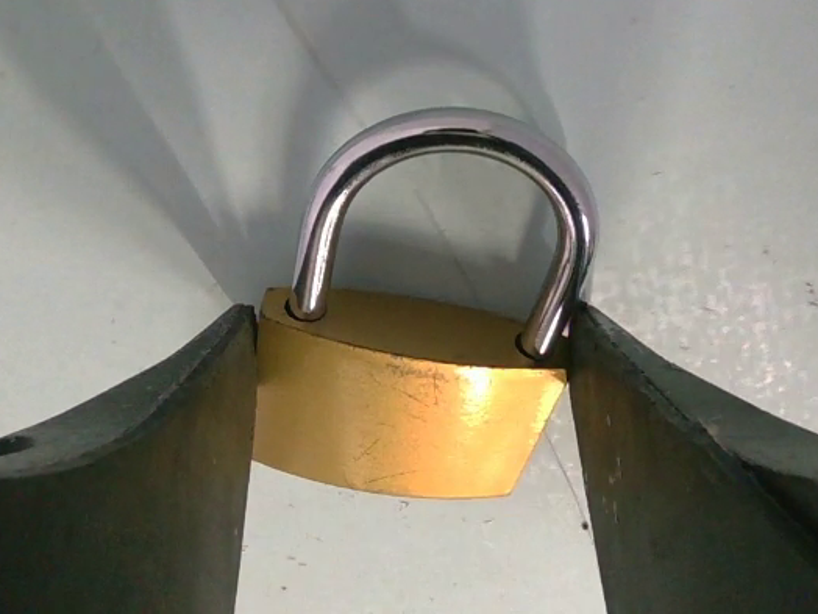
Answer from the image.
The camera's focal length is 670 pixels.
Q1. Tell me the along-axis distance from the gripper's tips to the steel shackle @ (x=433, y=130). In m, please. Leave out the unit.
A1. 0.008

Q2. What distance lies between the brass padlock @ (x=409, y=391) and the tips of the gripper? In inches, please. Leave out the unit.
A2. 0.8

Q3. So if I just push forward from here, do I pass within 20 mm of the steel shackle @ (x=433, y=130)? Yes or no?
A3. no

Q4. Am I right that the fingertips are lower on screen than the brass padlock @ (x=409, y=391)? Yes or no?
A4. no

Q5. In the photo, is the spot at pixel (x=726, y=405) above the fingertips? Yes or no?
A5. no

